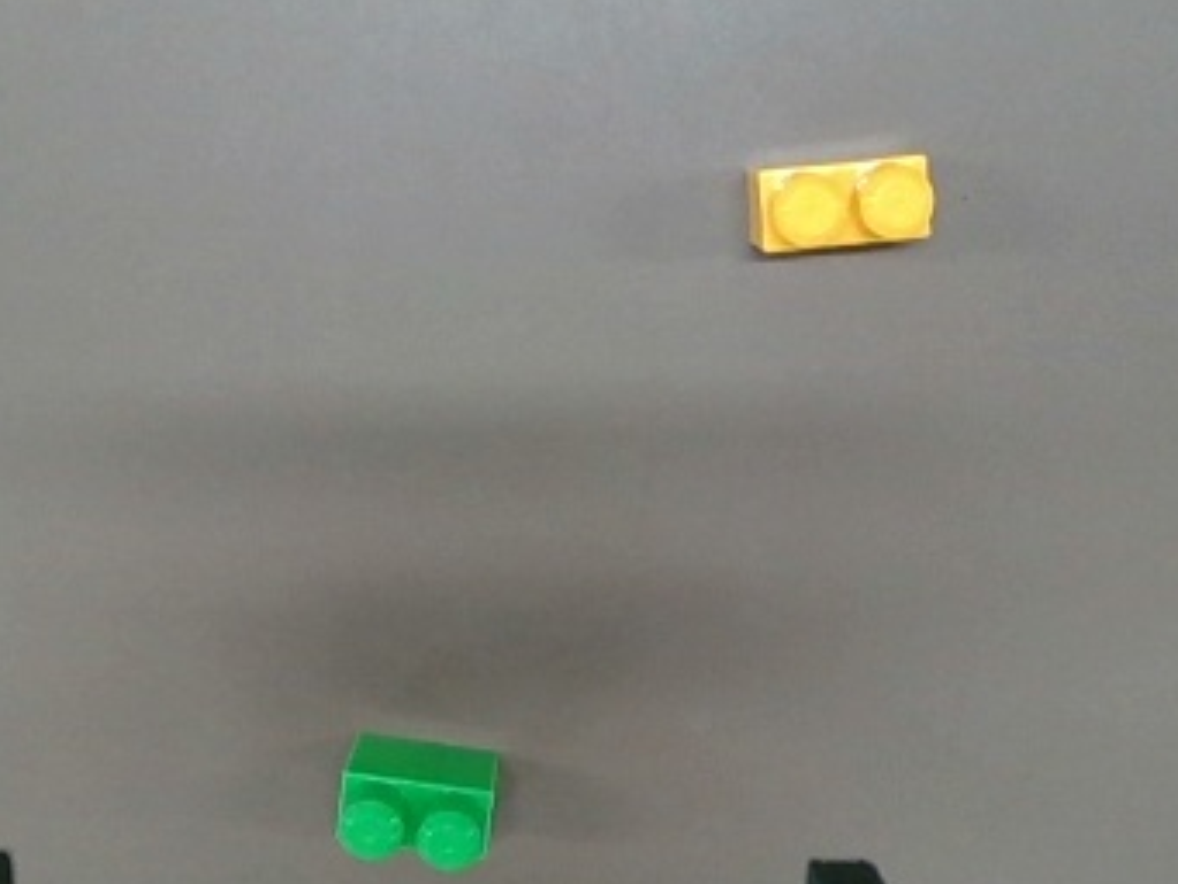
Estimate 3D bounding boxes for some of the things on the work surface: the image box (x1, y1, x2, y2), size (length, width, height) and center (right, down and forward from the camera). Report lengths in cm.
yellow toy brick: [750, 155, 933, 256]; [6.3, 3.0, 5.2]; [9.1, -9.1, 50.8] cm
green toy brick: [335, 732, 501, 874]; [6.2, 3.8, 4.4]; [-7.2, 14.9, 56.6] cm

